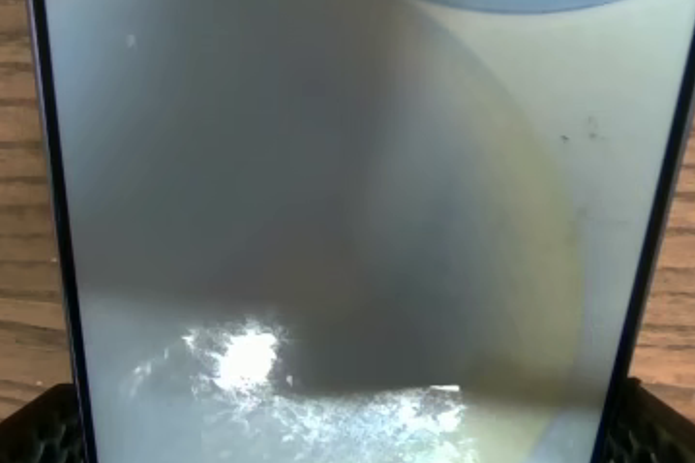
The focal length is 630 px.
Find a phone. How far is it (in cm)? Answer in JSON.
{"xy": [370, 41], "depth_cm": 6.7}
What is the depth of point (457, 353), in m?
0.080
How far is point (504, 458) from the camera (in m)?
0.086
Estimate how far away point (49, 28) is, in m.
0.067
